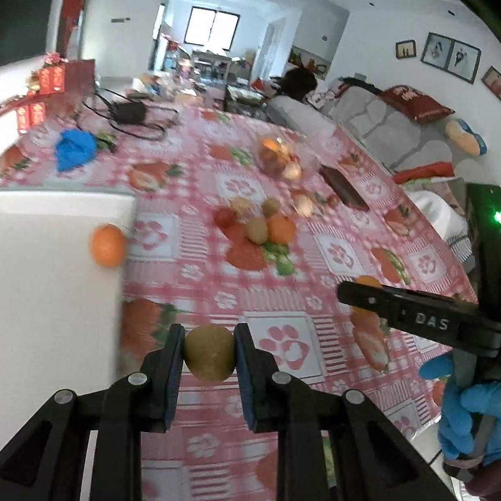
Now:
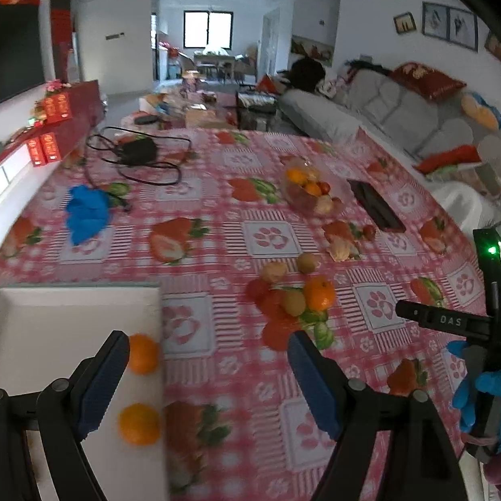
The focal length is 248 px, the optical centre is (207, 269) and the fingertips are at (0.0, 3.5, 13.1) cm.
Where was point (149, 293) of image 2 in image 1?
[124, 201]
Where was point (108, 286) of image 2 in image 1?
[87, 192]
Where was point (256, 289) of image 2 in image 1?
[223, 219]
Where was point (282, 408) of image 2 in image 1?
[242, 319]
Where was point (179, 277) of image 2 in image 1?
[152, 201]
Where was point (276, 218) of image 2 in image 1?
[246, 175]
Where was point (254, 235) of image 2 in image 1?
[225, 182]
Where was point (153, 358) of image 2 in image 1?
[120, 250]
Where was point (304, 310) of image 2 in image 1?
[266, 241]
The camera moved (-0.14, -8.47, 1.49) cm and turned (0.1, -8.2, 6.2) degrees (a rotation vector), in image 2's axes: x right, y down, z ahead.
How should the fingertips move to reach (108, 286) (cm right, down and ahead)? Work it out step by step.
In image 1: (87, 192)
Lens distortion: too large to triangulate
Depth ~ 22.8 cm
Right of the camera ~ -9.7 cm
Down from the camera ~ 1.7 cm
Offset = (right, down, depth) - fingertips = (-9.7, 1.7, 22.8) - (0.0, 3.5, 13.1) = (-9.7, -1.8, 9.7) cm
Between the fingers? no
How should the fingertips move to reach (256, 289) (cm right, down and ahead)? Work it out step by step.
In image 1: (223, 219)
Lens distortion: small
Without the rotation = (223, 219) rotated by (-0.1, 8.2, -6.2) degrees = (254, 215)
Parallax in y = 215 - 289 = -74 px
Pixels from centre = 215 - 269 = -54 px
Depth = (focal length * move down - pixels from centre * move ahead) / parallax = (248 * (-8.47) - (-54) * 1.49) / (-74) = (-2100.56 - (-80.46)) / (-74) = -2020.1 / (-74) = 27.3 cm
Right of the camera = (x - centre x) * depth / focal length = (256 - 207) * 27.3 / 248 = 5.4 cm
Down from the camera = (y - centre y) * depth / focal length = (289 - 269) * 27.3 / 248 = 2.2 cm
Offset = (right, down, depth) - fingertips = (5.4, 2.2, 27.3) - (0.0, 3.5, 13.1) = (5.4, -1.3, 14.2) cm
Between the fingers? no
